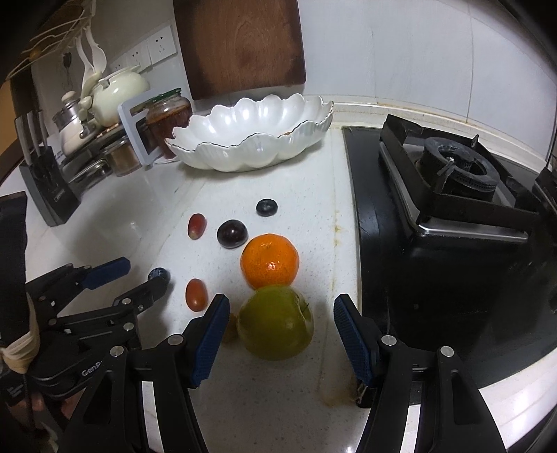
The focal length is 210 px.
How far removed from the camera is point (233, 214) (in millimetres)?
238

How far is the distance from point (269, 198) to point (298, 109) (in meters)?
0.256

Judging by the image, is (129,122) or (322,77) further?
(322,77)

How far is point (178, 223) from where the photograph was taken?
0.244 m

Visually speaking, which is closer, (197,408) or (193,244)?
(197,408)

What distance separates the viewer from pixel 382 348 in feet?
0.224

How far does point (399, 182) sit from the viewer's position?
0.716 ft

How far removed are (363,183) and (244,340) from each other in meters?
0.217

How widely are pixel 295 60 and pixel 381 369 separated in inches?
18.42

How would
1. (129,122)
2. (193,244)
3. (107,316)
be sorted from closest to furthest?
(107,316), (193,244), (129,122)

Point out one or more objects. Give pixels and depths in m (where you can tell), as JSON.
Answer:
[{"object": "small reddish grape tomato", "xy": [197, 294], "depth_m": 0.160}, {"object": "mandarin", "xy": [270, 260], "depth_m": 0.149}, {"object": "red grape", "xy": [197, 226], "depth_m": 0.216}, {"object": "green apple", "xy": [275, 322], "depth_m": 0.107}, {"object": "gas hob", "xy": [453, 195]}, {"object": "dark plum", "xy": [232, 233], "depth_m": 0.190}]

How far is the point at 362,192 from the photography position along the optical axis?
23.1 centimetres

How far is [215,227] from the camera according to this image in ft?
0.750

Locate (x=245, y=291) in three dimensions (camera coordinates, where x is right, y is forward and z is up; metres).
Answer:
(-0.029, 0.171, -0.042)

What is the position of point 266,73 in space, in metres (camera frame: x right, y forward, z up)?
(-0.030, 0.342, 0.338)

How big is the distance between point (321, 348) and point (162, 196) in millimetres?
306

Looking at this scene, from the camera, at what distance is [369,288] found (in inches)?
5.97

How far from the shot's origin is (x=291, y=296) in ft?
0.387
